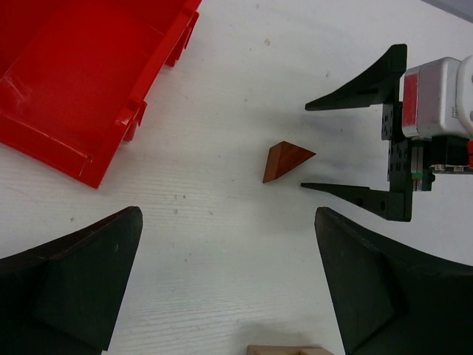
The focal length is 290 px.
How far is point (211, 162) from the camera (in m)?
0.289
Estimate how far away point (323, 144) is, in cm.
35.0
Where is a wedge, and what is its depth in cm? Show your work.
Pixel: (284, 160)
Endpoints: (275, 145), (290, 170)
Apparent size = √((290 - 275)² + (170 - 145)²) = 29 px
Real size ≈ 3.1 cm
Depth = focal length · real size / apparent size = 290 · 3.1 / 29 = 31.0 cm
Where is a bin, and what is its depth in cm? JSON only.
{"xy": [82, 81], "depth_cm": 25.1}
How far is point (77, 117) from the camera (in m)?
0.246
